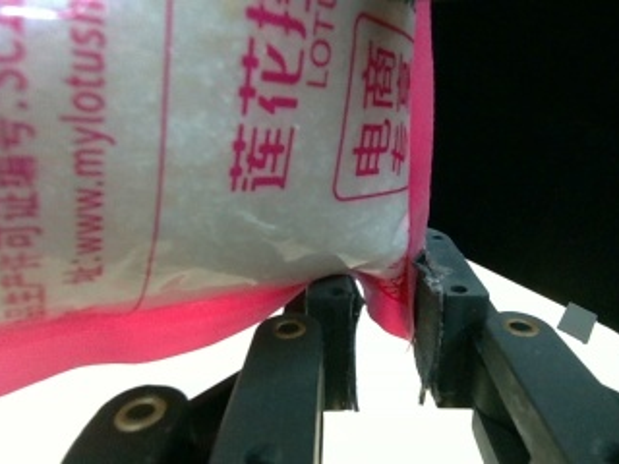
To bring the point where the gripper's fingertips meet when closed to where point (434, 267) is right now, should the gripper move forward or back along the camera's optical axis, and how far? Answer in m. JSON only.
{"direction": "back", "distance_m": 0.029}

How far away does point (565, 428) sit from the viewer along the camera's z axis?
4.8 cm

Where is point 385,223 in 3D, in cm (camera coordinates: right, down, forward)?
(1.5, -0.2, 7.9)

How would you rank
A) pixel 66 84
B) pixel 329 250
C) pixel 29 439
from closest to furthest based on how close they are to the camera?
pixel 66 84 → pixel 329 250 → pixel 29 439

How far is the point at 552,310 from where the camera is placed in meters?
0.27

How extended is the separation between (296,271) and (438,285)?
2.6 centimetres

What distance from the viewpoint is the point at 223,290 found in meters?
0.08

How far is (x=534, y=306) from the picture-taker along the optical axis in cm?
27.7

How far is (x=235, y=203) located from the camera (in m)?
0.06

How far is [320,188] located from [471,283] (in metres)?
0.03

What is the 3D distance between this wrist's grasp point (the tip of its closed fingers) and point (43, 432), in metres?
0.14

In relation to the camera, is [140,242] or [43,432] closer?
[140,242]

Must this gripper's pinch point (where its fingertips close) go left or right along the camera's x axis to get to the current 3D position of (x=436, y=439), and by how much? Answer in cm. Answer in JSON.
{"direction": "right", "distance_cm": 3.6}

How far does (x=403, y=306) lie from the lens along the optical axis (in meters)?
0.09

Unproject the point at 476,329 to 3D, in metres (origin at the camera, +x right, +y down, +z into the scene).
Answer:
(0.030, 0.018, 0.073)

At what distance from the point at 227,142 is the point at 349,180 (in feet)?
0.07

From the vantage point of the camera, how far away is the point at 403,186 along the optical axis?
0.08m

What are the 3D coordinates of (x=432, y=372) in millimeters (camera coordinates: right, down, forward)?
(23, 27, 78)

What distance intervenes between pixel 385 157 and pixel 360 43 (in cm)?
1.9

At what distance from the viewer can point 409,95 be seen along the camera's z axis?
71 mm

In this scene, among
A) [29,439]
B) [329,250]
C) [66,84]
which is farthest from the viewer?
[29,439]

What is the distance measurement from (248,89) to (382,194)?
1.21 inches

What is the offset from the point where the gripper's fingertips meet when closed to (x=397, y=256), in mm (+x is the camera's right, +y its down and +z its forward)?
(-1, -3, -28)

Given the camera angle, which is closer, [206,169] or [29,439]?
[206,169]

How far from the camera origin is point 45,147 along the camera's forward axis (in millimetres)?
51

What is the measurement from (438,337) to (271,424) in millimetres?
36

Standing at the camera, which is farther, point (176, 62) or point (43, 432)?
point (43, 432)
